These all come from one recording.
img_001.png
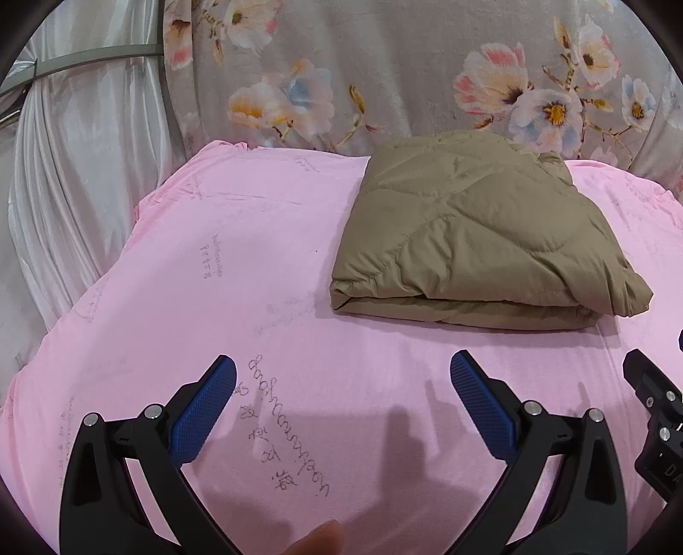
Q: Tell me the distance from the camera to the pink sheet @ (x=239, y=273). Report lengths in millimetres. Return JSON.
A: {"result_mm": 266}
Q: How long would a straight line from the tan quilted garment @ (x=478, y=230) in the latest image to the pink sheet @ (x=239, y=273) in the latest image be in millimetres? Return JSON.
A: {"result_mm": 229}
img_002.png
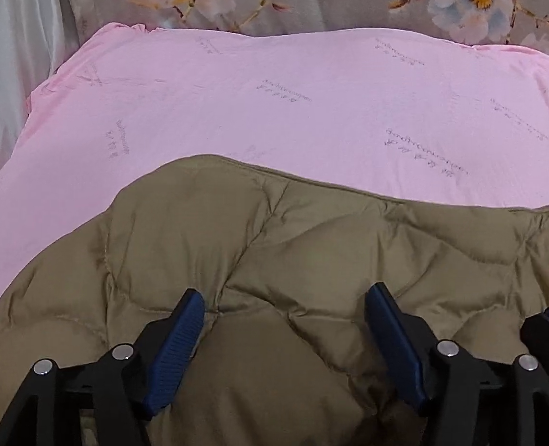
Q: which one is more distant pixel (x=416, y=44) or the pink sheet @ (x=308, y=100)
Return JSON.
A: {"result": "pixel (x=416, y=44)"}
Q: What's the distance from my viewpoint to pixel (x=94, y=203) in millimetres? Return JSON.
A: {"result_mm": 249}
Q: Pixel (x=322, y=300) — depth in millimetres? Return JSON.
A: {"result_mm": 110}
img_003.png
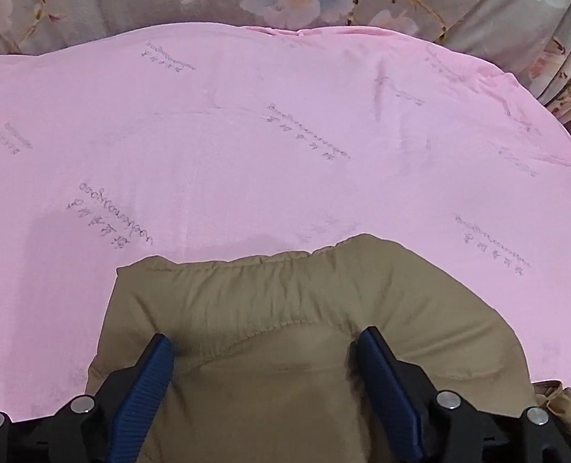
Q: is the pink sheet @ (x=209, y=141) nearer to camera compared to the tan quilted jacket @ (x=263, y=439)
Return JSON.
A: {"result": false}
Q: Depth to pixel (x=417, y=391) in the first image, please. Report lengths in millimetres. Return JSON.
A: {"result_mm": 146}
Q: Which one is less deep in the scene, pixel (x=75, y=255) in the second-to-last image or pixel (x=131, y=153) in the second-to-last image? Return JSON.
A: {"result": "pixel (x=75, y=255) in the second-to-last image"}
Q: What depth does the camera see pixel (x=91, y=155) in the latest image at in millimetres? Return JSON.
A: {"result_mm": 281}
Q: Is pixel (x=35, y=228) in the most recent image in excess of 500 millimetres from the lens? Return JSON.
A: {"result": false}
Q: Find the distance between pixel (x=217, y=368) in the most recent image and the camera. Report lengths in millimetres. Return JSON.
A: {"result_mm": 113}
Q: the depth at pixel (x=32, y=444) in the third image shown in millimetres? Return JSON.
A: {"result_mm": 52}
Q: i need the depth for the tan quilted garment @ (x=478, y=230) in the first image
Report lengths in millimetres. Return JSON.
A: {"result_mm": 152}
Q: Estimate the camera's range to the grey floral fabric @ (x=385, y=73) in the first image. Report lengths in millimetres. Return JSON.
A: {"result_mm": 410}
